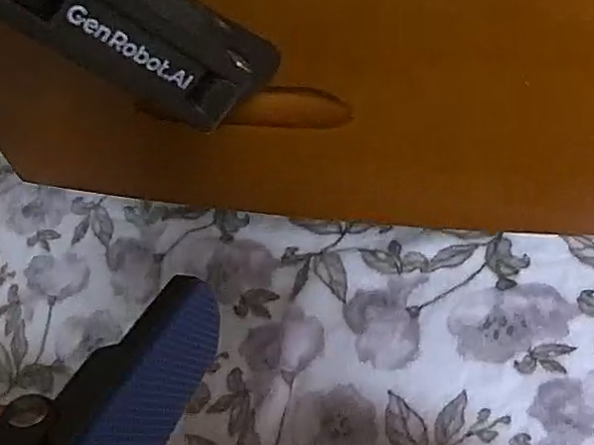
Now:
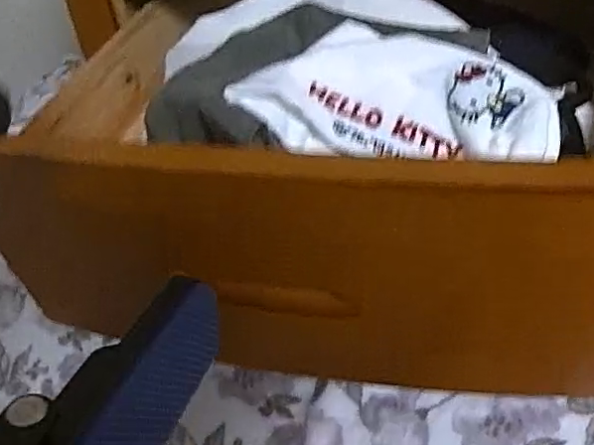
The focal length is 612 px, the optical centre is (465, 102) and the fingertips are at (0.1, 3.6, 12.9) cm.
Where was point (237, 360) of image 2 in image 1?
[210, 203]
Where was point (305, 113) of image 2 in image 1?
out of view
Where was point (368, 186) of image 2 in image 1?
out of view
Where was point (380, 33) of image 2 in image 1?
out of view
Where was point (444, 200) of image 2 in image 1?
out of view
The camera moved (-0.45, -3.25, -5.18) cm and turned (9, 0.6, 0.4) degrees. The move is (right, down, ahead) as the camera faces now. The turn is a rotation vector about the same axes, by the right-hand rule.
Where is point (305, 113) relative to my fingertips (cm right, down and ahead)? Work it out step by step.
In image 1: out of view, so can't triangulate
Depth ~ 27.7 cm
Right of the camera ~ -7.4 cm
Down from the camera ~ 0.5 cm
From the fingertips = (right, down, depth) - fingertips = (-7.4, 0.5, 27.7) - (0.1, 3.6, 12.9) = (-7.5, -3.1, 14.8) cm
Would the fingertips close on that exact spot? no
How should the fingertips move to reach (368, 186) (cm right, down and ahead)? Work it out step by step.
In image 1: out of view, so can't triangulate
Depth ~ 21.4 cm
Right of the camera = (x - centre x) * depth / focal length = (368 - 465) * 21.4 / 612 = -3.4 cm
Down from the camera = (y - centre y) * depth / focal length = (186 - 102) * 21.4 / 612 = 2.9 cm
From the fingertips = (right, down, depth) - fingertips = (-3.4, 2.9, 21.4) - (0.1, 3.6, 12.9) = (-3.5, -0.7, 8.5) cm
Would the fingertips close on that exact spot? no
